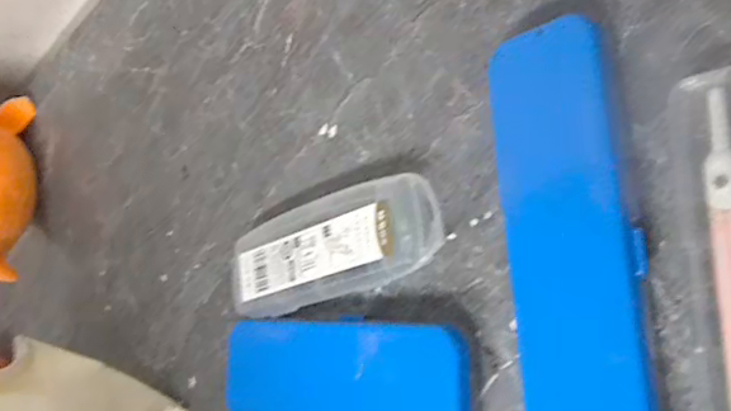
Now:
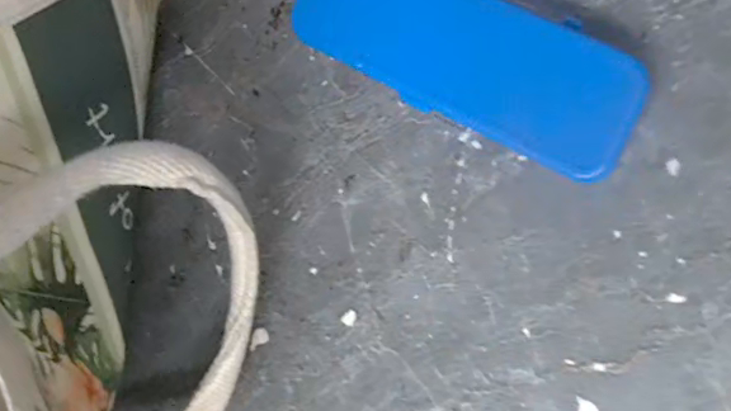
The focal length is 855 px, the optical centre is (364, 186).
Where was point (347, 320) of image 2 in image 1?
out of view
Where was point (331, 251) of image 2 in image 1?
out of view
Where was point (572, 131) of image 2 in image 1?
out of view
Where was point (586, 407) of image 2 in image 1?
out of view
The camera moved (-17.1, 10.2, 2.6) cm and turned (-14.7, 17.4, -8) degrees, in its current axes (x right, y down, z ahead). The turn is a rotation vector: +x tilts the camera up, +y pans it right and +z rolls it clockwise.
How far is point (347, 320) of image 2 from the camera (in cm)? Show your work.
Same point in image 1: out of view, so can't triangulate
Depth ≈ 40.1 cm
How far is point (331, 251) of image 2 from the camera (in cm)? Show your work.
Same point in image 1: out of view, so can't triangulate
Depth ≈ 40.4 cm
